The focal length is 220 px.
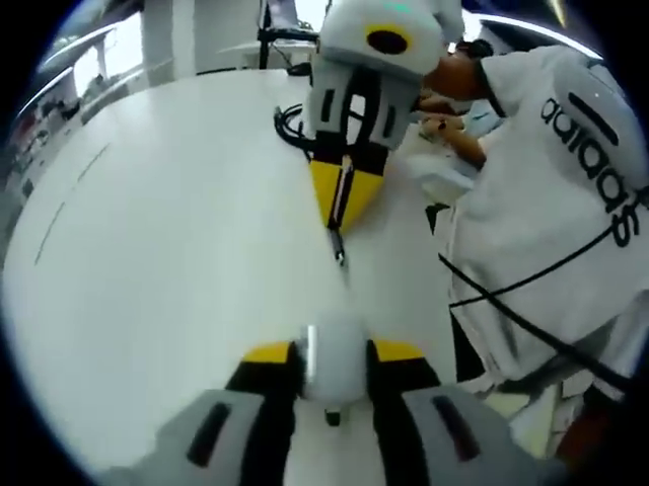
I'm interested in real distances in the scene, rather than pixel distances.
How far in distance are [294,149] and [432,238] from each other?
0.182 meters

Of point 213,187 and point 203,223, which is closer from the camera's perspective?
point 203,223

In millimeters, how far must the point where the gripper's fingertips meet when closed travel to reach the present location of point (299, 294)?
29

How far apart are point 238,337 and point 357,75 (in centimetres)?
20.2

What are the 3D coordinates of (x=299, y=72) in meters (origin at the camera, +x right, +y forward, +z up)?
(-0.081, 0.447, 0.473)

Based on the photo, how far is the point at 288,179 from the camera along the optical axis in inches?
7.94

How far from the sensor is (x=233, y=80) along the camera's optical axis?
0.411 m

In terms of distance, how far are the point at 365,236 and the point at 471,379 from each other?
10.11 inches

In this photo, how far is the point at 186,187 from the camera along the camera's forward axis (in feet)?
0.589

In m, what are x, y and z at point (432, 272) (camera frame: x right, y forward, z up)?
(0.089, 0.167, -0.026)

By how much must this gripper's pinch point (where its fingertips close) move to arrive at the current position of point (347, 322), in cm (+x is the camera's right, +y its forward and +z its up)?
(1.5, 1.1, -0.3)

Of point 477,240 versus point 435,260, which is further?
point 477,240

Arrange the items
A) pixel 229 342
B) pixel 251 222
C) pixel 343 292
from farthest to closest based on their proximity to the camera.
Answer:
pixel 251 222
pixel 343 292
pixel 229 342

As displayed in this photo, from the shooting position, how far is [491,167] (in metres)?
0.267

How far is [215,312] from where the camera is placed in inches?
4.89

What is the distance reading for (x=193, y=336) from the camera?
0.111 m

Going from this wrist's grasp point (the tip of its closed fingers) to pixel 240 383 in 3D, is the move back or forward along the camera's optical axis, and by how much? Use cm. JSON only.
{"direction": "back", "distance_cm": 5.5}

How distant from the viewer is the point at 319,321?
0.133m

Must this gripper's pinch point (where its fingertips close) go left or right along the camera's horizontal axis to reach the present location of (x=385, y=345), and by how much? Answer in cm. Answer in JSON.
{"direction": "right", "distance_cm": 3.2}

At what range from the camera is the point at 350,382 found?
3.90 inches

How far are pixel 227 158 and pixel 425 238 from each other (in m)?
0.228

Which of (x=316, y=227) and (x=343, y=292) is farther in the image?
(x=316, y=227)

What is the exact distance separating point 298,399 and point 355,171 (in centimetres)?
15.6

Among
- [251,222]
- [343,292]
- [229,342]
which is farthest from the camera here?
[251,222]

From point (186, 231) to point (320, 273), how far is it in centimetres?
12.1

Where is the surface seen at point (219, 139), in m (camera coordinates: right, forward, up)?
(-0.146, 0.233, 0.138)

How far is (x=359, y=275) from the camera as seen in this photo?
0.156 meters
